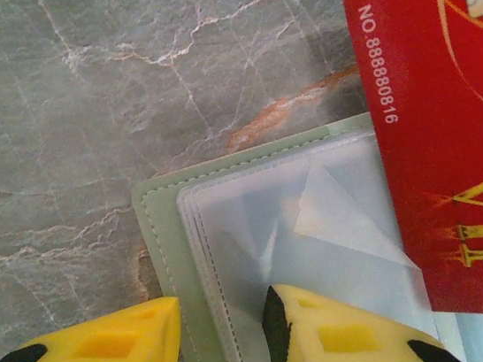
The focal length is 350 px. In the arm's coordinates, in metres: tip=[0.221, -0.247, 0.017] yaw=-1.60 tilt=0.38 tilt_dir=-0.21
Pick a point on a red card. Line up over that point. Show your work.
Red card: pixel (428, 22)
Going straight down, the gripper lands at: (223, 295)
Offset right in the picture ≈ 0.043 m
Offset up in the picture ≈ 0.067 m
Picture right, in the arm's axes = (cos(yaw), sin(yaw)) = (cos(-1.60), sin(-1.60)) = (-0.029, -1.000)
Picture up, in the arm's axes = (-sin(yaw), cos(yaw)) = (1.000, -0.029)
Move = offset right * picture right + offset up * picture up = 0.043 * (-0.029, -1.000) + 0.067 * (1.000, -0.029) = (0.066, -0.045) m
Target = tip + move = (0.221, -0.247) + (0.066, -0.045) = (0.287, -0.292) m
Length of the move = sqrt(0.066^2 + (-0.045)^2) = 0.080 m
Already lined up (within 0.02 m)? 0.080 >= 0.02, so no
